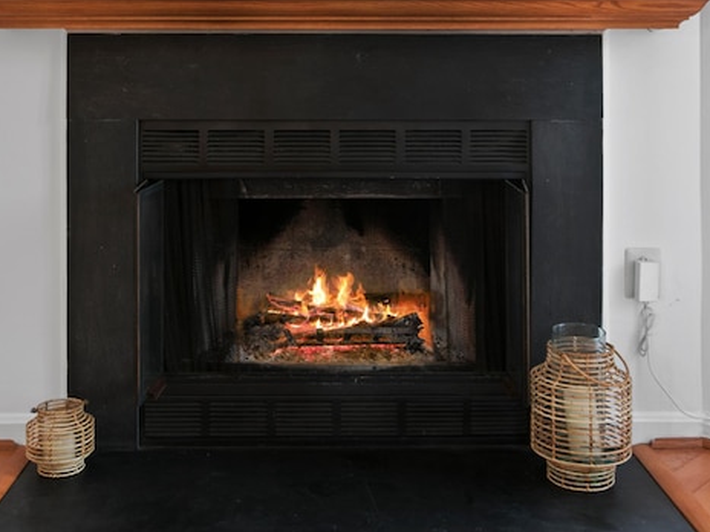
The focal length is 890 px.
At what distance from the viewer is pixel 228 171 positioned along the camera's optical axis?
7.54ft

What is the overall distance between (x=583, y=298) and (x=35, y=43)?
1.59 metres

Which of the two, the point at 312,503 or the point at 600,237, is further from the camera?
the point at 600,237

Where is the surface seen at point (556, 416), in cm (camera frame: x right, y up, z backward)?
(47, -35, -211)

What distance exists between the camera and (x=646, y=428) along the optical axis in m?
2.45

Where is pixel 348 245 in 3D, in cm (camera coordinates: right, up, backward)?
(-2, 6, -261)

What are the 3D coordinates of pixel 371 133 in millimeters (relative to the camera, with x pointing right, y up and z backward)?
(41, 343, -2304)

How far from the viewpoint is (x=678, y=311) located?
2431 mm

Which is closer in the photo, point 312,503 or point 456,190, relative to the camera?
point 312,503

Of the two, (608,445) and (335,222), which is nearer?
(608,445)

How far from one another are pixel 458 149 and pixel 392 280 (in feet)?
1.62

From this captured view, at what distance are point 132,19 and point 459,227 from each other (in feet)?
3.47

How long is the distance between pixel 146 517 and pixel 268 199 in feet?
3.24

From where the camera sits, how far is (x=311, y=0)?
2.10 m

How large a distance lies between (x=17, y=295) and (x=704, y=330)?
184 centimetres

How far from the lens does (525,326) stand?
2.39m

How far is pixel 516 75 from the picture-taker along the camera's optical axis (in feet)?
7.58

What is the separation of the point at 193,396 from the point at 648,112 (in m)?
1.43

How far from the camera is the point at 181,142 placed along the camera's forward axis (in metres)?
2.29

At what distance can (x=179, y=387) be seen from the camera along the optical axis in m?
2.43

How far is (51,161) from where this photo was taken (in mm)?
2299
